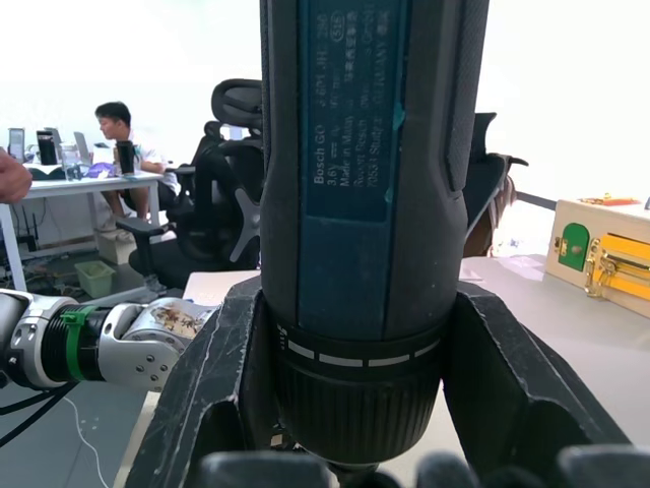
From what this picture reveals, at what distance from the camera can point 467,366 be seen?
7.2 centimetres

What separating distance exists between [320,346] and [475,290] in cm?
3.3

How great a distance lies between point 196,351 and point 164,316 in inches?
10.01

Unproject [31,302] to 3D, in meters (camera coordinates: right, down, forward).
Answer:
(-0.234, 0.049, 0.312)

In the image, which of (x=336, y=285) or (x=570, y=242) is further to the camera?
(x=570, y=242)

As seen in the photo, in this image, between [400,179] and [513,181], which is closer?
[400,179]

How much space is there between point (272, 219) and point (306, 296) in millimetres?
14

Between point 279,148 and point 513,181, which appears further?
point 513,181

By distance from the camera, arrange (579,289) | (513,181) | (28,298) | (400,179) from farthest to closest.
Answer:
(513,181) → (579,289) → (28,298) → (400,179)

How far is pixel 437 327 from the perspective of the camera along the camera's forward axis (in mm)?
73

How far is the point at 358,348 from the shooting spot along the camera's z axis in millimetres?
69

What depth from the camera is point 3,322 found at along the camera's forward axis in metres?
0.290

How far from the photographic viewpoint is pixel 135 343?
0.279 m

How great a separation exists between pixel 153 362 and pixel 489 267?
611 mm

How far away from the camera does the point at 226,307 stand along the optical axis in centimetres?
7.4

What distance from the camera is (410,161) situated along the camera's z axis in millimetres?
60

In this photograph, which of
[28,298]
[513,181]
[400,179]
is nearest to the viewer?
[400,179]

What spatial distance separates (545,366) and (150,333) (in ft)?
0.908

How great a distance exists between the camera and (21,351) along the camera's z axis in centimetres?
28.8

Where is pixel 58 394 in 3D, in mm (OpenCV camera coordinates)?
(-222, 126, 325)

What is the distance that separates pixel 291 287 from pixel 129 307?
0.279 metres

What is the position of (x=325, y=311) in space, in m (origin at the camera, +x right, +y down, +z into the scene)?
(0.000, 0.012, 0.068)

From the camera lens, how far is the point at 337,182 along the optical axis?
62mm
